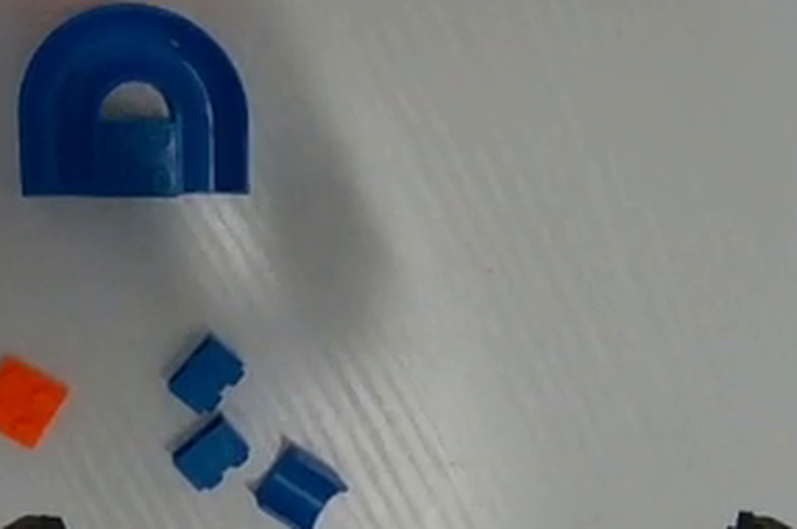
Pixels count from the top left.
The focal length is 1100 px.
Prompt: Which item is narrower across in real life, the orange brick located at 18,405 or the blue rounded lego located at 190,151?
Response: orange brick

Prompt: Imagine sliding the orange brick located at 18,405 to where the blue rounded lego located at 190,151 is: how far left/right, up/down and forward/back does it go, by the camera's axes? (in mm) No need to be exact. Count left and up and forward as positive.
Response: [-41, +55, -12]

